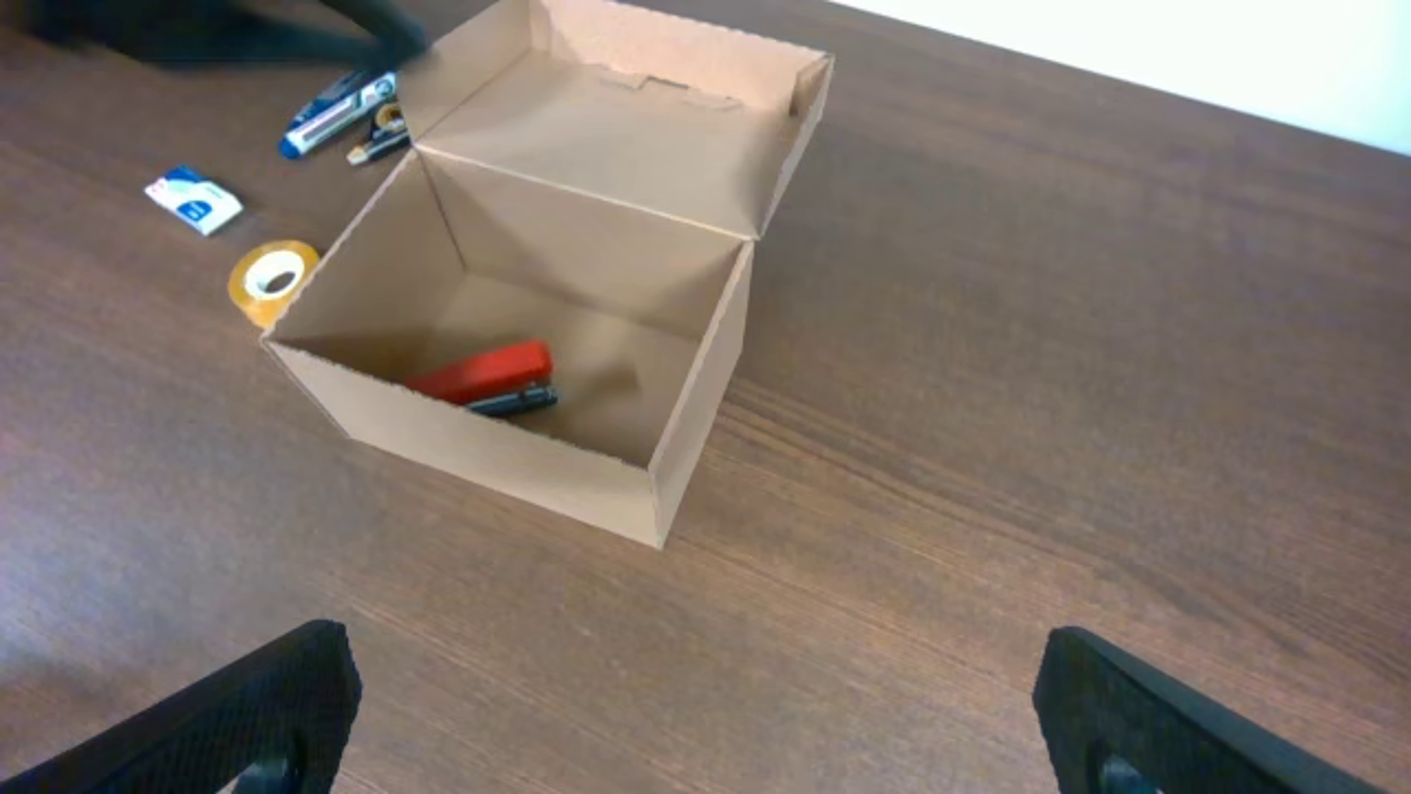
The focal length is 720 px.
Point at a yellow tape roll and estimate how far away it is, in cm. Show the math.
Pixel: (272, 272)
Edges: (243, 309), (295, 241)
Span in pixels = sqrt((295 - 243)^2 + (309 - 241)^2) = 86 px
Physical span ≈ 5.4 cm
Distance from the camera = focal length * physical span / span in pixels = 720 * 5.4 / 86 = 45.2 cm
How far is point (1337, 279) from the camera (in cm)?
47.1
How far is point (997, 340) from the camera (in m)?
0.444
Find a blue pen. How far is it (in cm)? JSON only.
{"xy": [364, 89], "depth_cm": 52.9}
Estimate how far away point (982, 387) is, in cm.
42.7
